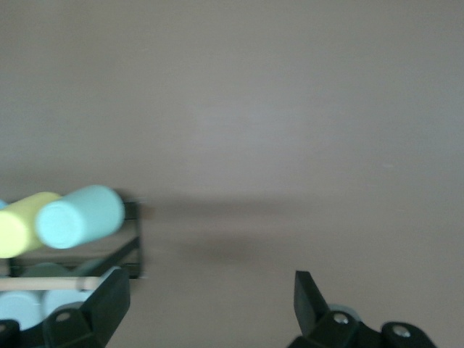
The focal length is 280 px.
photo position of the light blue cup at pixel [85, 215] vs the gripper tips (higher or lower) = higher
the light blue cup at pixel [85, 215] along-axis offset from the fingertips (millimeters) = 179
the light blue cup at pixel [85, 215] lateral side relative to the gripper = left
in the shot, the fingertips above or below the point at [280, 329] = above
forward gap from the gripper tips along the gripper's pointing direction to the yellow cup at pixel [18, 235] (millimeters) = 153
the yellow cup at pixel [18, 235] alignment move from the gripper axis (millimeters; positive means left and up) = [+233, -27]
